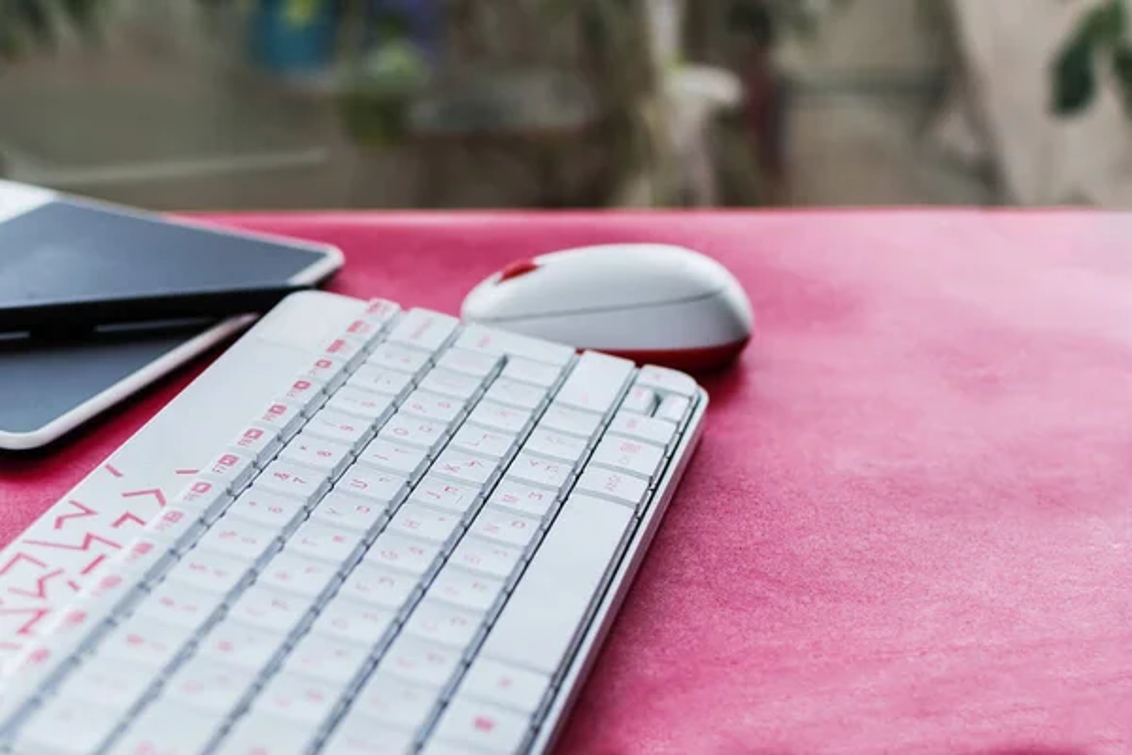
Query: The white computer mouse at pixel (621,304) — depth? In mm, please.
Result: 705 mm.
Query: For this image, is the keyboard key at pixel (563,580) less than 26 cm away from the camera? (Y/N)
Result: N
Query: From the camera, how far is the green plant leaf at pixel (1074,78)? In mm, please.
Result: That's 1543 mm.
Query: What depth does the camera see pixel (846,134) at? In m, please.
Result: Looks like 1.891 m.
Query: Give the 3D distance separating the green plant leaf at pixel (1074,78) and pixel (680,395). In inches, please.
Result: My estimate is 38.6 in.
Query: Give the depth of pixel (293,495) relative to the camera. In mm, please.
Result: 580 mm from the camera.
